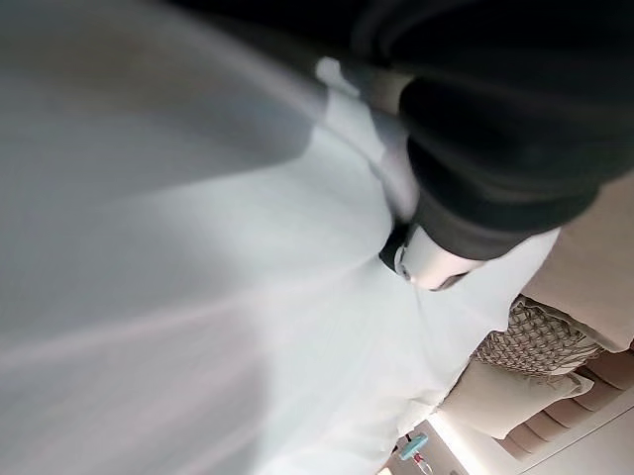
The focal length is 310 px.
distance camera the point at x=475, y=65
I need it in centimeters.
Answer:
6.3 centimeters
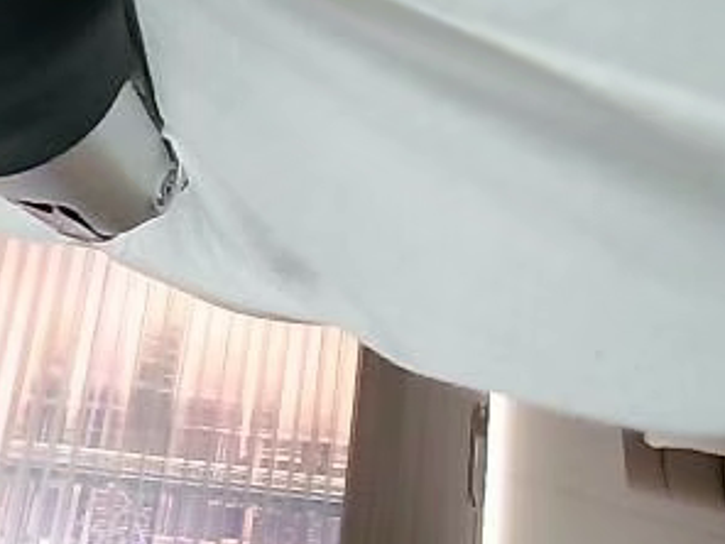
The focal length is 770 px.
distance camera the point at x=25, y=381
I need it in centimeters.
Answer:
188.1 centimeters
